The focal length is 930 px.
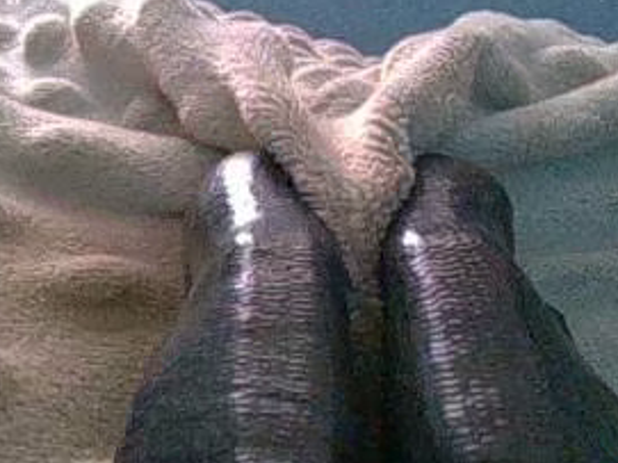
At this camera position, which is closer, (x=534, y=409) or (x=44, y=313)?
(x=534, y=409)

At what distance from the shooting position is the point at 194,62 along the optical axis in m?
0.12

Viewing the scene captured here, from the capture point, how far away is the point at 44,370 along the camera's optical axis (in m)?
0.09

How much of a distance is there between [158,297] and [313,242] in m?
0.03

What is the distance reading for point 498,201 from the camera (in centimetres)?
9.0

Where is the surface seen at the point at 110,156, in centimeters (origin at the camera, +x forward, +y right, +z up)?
(11.4, -2.5, 0.9)

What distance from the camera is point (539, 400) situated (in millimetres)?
62

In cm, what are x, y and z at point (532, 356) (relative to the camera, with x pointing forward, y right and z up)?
(6.5, 1.5, -0.9)

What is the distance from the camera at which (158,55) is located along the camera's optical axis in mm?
120

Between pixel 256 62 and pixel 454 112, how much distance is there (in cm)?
2.4

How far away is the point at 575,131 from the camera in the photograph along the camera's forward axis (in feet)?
0.37

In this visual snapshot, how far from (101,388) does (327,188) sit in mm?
28

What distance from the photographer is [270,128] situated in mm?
97

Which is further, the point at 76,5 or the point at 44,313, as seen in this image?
the point at 76,5

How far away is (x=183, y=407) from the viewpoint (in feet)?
0.20

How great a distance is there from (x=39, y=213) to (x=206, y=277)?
44 mm

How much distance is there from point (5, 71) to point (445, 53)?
72mm

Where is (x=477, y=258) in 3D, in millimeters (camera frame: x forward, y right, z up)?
(74, 13, -2)

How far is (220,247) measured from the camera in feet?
0.26

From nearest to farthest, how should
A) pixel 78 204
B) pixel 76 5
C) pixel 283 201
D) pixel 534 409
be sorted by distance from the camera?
1. pixel 534 409
2. pixel 283 201
3. pixel 78 204
4. pixel 76 5

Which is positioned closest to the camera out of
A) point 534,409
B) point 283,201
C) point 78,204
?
point 534,409

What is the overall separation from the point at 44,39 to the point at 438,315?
0.10 meters

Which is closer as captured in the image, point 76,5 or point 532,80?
point 532,80
